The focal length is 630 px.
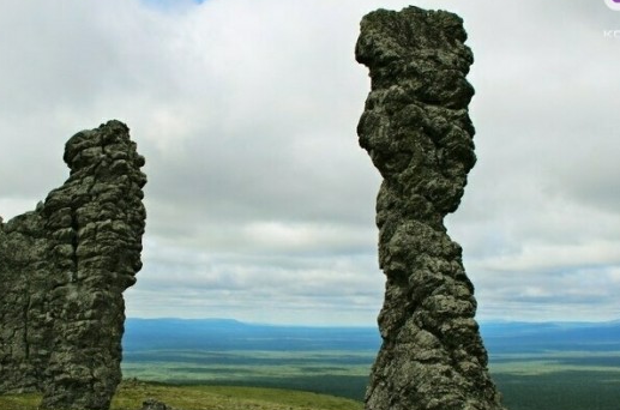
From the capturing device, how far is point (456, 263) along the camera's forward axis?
46.4 m

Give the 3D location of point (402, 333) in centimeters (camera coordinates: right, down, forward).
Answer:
(652, 918, 4506)

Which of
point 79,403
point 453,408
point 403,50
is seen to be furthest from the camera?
point 79,403

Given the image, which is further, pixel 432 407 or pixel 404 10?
pixel 404 10

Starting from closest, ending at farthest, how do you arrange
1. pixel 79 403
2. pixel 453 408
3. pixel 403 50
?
pixel 453 408, pixel 403 50, pixel 79 403

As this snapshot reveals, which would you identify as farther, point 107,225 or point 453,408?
point 107,225

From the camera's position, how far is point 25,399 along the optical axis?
69.8 metres

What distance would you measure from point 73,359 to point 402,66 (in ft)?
145

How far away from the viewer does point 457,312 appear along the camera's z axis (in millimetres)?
43469

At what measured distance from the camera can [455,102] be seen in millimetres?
49990

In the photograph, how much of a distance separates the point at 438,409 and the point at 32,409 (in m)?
42.9

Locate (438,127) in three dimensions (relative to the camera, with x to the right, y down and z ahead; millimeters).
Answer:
(9490, -5711, 48566)

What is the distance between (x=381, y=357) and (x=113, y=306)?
35.0 meters

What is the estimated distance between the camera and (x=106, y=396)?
2564 inches

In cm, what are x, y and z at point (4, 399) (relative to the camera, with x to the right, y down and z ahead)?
(-3534, 2251, 6908)

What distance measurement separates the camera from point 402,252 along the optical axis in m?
45.9

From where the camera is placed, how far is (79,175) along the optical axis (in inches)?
2933

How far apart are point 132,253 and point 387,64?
125ft

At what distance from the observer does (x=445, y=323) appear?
4335cm

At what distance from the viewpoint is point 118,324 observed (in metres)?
68.5

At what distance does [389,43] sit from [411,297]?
19709 millimetres

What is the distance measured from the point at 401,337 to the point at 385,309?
8.47 ft

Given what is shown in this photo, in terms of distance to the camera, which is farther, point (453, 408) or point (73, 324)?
point (73, 324)
